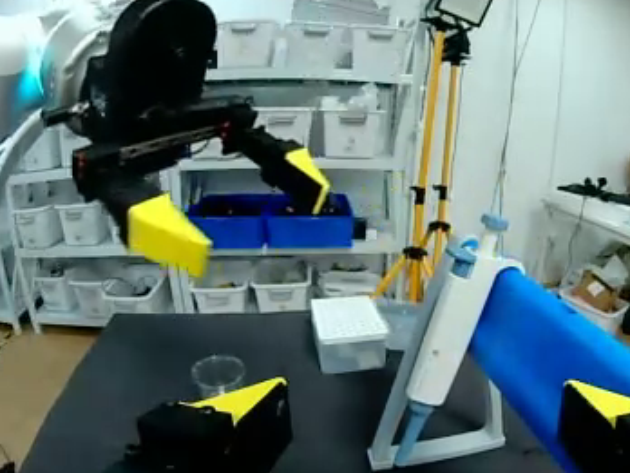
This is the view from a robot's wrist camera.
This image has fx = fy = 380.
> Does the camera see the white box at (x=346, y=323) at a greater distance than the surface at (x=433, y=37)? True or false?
False.
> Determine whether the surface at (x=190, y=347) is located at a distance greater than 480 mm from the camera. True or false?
True.
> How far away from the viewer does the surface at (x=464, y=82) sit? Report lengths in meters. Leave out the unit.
2.191
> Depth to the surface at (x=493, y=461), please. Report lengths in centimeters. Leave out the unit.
35.1
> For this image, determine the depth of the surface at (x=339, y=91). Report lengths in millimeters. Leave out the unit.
2057
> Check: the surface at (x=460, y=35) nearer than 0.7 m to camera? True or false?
False.
